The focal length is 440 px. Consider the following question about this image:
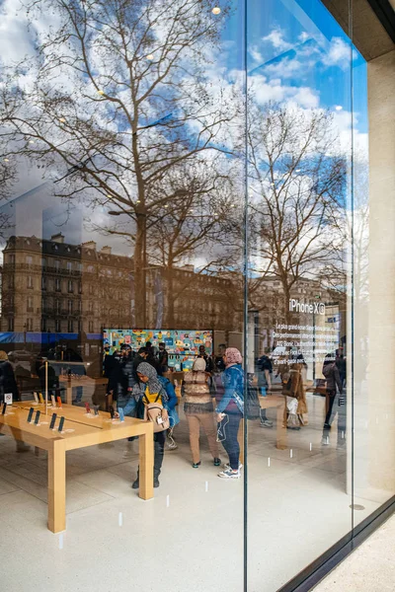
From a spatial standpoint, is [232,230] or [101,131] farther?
[101,131]

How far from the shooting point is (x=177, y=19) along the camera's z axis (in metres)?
3.86

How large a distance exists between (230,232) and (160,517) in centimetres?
338

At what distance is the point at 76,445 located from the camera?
7.95 feet

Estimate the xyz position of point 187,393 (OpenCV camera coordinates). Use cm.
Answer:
(-8, 71, 326)

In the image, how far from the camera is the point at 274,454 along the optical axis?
2.99m

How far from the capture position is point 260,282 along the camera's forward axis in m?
3.33

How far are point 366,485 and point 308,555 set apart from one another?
4.54ft

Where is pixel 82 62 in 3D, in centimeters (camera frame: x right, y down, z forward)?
(-105, -213, 405)

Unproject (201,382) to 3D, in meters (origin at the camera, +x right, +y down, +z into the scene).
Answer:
(0.03, 0.63, 3.24)

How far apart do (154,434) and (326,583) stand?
1.45 metres

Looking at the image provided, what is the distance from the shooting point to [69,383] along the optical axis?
373 centimetres

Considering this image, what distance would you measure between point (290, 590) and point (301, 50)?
4.06m

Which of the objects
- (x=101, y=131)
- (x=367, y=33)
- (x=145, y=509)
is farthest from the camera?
(x=101, y=131)

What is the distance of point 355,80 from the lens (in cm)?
434

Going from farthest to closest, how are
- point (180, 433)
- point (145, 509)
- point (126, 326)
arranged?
point (126, 326), point (180, 433), point (145, 509)

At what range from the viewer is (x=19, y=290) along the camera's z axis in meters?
3.06

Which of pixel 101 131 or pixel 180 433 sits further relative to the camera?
pixel 101 131

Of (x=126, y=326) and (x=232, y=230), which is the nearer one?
(x=232, y=230)

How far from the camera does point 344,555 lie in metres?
3.21

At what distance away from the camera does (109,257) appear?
1048cm

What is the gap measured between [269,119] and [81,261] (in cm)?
544

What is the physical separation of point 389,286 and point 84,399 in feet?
10.0
